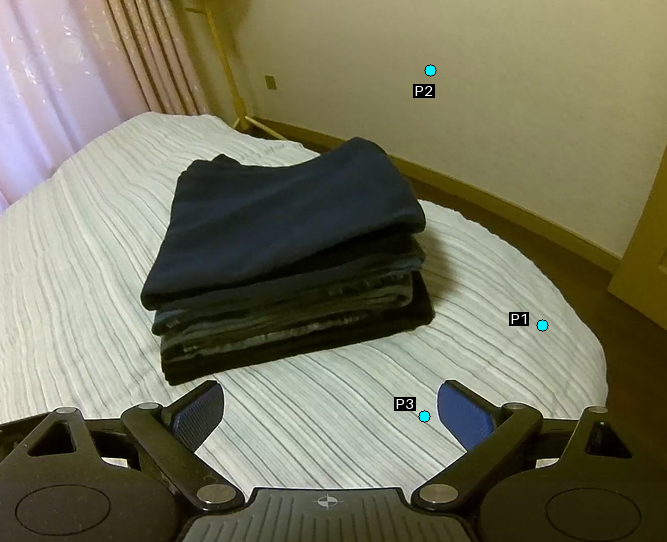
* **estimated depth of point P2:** 44.4 inches
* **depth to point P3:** 13.2 inches
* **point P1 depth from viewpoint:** 15.7 inches
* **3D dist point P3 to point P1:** 7.3 inches
